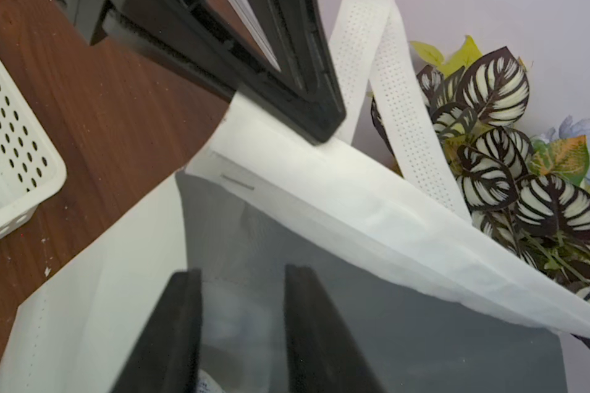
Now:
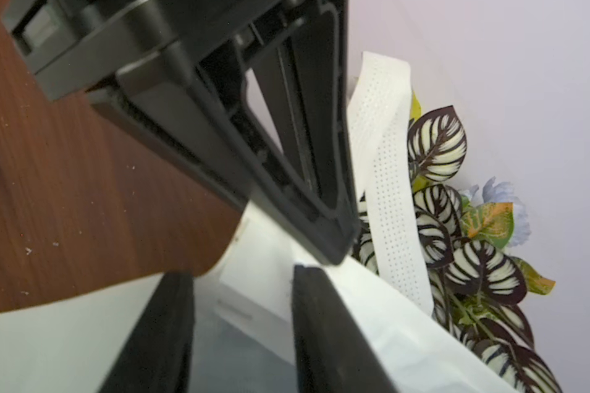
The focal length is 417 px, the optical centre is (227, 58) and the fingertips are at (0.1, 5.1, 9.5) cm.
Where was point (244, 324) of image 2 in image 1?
[249, 196]
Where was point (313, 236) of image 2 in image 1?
[295, 116]
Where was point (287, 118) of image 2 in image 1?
[274, 30]
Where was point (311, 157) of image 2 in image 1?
[295, 59]
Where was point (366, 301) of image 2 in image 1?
[357, 176]
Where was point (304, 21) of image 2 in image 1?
out of view
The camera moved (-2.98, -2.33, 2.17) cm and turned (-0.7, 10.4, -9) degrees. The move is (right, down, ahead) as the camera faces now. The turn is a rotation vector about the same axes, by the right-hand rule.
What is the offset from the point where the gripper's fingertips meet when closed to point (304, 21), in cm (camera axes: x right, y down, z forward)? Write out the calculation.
Match in image 1: out of view, so can't triangulate
Depth ≈ 12.0 cm
Right of the camera = (x − centre x) × depth / focal length = (304 − 227) × 12.0 / 417 = 2.2 cm
Down from the camera = (y − centre y) × depth / focal length = (21 − 58) × 12.0 / 417 = -1.1 cm
From the fingertips = (right, down, depth) − fingertips = (2.2, -1.1, 12.0) − (0.1, 5.1, 9.5) = (2.1, -6.2, 2.5) cm
Between the fingers? no
